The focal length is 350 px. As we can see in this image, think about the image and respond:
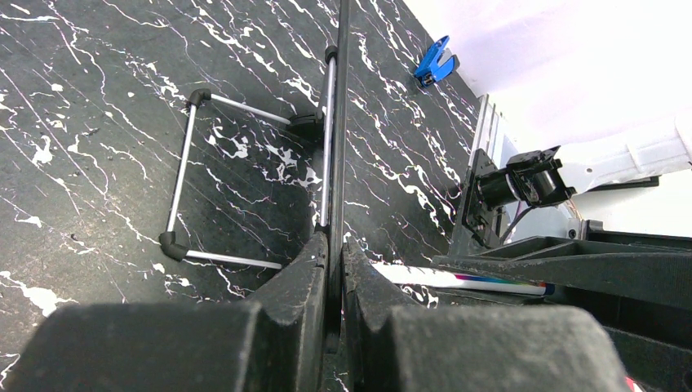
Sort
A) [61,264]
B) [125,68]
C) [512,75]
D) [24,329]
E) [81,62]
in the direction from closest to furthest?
[24,329]
[61,264]
[81,62]
[125,68]
[512,75]

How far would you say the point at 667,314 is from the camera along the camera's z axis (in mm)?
156

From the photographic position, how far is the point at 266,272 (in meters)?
0.322

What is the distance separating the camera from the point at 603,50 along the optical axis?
65.4 cm

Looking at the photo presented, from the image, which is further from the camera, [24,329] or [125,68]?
[125,68]

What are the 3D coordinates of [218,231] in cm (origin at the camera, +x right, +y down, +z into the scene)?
(-10.5, 2.8, 30.5)

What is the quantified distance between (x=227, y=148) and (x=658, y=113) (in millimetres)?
845

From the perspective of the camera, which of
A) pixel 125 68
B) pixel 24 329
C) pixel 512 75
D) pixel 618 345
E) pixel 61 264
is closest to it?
pixel 618 345

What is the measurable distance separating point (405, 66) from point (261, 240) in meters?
0.430

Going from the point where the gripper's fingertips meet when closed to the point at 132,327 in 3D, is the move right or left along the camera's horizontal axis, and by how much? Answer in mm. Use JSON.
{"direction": "left", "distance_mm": 16}

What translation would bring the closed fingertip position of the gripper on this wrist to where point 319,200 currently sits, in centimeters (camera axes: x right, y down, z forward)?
(-2.0, -1.7, 24.1)

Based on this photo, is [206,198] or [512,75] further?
[512,75]

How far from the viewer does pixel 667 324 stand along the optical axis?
155 mm

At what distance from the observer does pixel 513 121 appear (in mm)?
821

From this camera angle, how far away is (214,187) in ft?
1.032

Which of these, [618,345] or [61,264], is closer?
[618,345]

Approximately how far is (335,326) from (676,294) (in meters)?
0.139

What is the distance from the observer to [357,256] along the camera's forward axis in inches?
4.40

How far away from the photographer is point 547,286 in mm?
203

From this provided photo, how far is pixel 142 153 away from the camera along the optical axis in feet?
0.931

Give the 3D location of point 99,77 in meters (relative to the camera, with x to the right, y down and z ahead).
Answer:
(-0.193, -0.098, 0.280)

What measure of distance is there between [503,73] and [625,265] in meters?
0.701

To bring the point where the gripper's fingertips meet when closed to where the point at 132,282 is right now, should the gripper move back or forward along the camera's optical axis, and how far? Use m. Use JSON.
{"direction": "forward", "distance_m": 0.103}

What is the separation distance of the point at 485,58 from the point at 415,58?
197 mm

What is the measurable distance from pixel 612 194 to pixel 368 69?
74.9 cm

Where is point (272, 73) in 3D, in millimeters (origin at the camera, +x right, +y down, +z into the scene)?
(-77, -144, 401)

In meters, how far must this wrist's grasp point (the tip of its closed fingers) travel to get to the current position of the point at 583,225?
0.167
